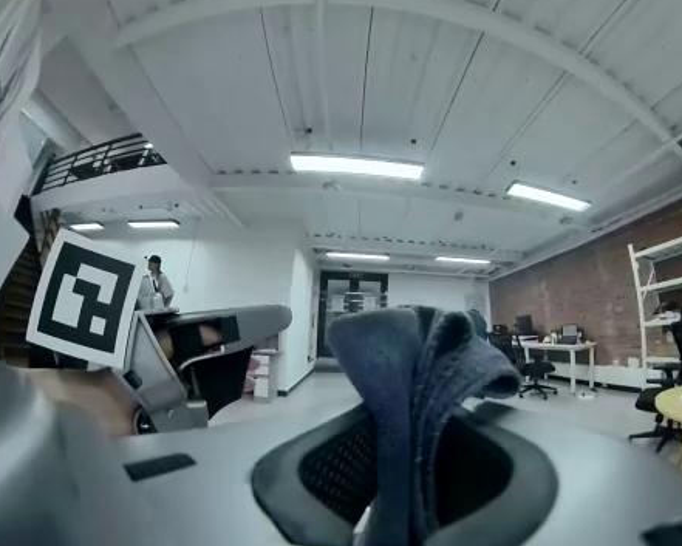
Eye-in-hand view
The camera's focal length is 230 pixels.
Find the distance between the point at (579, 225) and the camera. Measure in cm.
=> 246.1
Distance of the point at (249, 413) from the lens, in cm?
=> 271.3
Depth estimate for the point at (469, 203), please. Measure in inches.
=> 104.8
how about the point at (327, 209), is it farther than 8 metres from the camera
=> Nope
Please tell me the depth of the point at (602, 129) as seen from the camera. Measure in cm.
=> 109.5
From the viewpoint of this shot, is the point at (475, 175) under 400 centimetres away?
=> Yep
